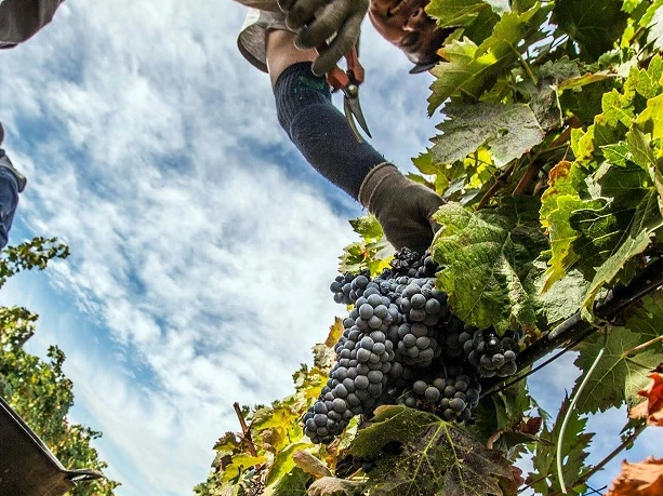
How do pixel (410, 391) and the green work glove at (400, 206) compare, which is closer to the camera?
a) the green work glove at (400, 206)
b) pixel (410, 391)
-> b
Pixel (506, 431): more than 400 mm from the lens or not?
a) Yes
b) No
-> a
Could you tell me how far apart pixel (501, 312) and the green work glove at (400, 206) really are?
a) 708 mm
b) 316 mm
c) 211 mm
d) 473 mm
-> c
What's the spatial distance between pixel (410, 391) and pixel (506, 431)?
a) 134 mm
b) 369 mm
c) 222 mm
-> a
how far past pixel (501, 312) is pixel (343, 22), depth-wise
a) 182 mm
b) 271 mm
c) 123 mm
-> b
